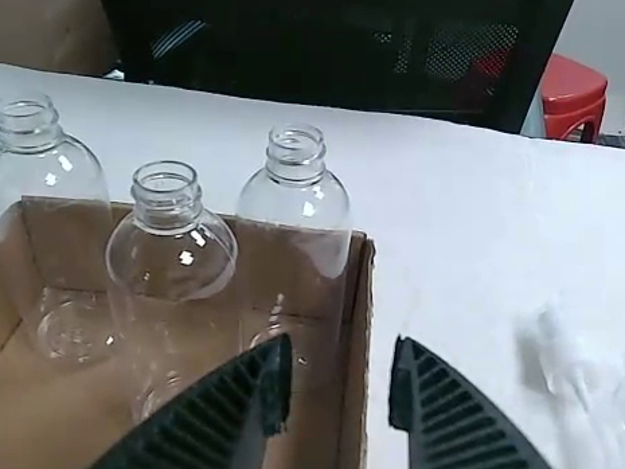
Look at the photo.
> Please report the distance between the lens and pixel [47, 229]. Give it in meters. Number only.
0.223
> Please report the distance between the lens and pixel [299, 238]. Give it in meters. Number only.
0.225
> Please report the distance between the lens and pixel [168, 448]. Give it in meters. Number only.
0.097
